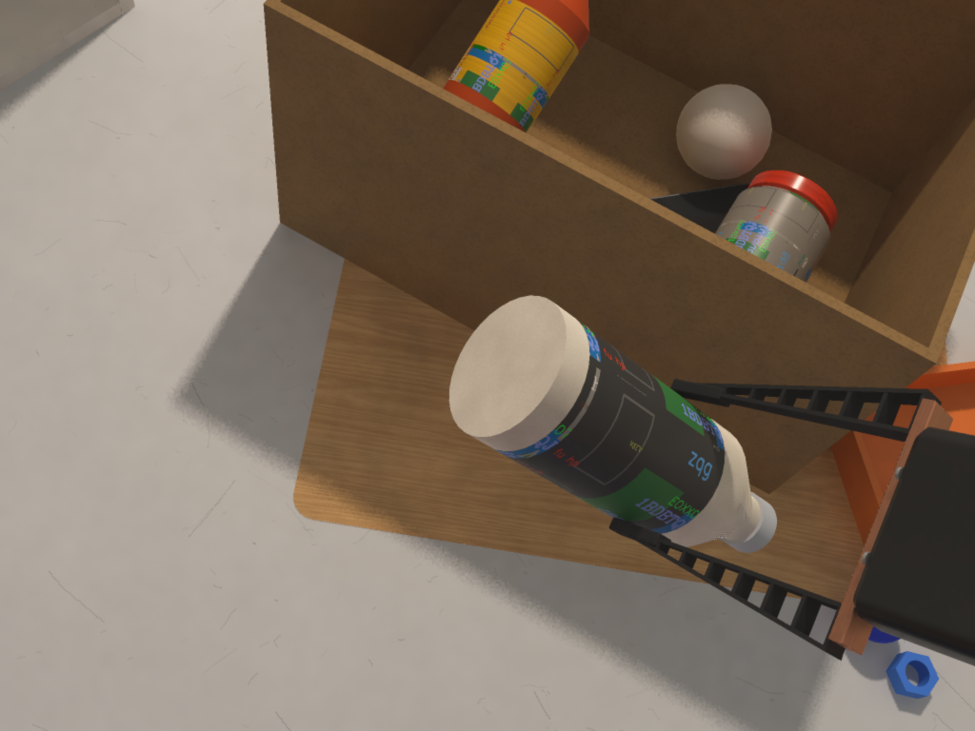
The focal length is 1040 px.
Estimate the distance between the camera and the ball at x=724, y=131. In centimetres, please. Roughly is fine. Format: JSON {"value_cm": 77}
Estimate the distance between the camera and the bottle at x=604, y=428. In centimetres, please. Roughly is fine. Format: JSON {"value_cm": 43}
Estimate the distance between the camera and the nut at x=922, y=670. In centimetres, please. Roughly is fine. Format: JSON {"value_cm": 68}
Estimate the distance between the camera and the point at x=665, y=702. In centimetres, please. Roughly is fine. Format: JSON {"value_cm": 65}
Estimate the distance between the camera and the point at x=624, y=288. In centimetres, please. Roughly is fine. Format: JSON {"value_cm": 61}
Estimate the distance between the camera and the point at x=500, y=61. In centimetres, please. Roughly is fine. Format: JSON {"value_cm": 66}
